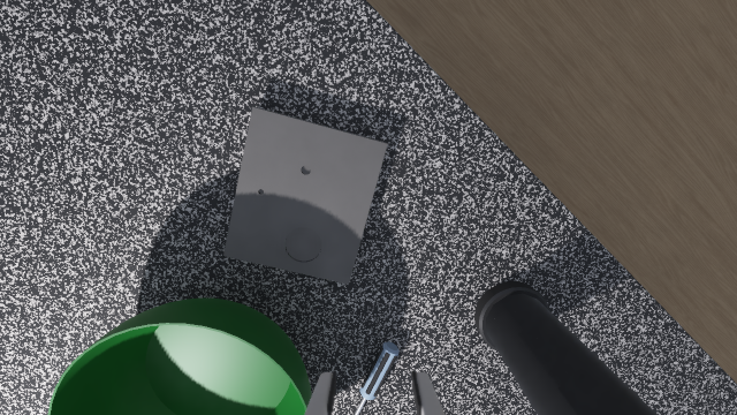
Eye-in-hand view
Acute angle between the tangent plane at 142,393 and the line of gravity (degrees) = 36
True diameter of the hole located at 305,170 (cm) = 1.0
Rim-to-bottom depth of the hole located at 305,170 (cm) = 0.3
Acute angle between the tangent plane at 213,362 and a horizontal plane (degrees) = 0
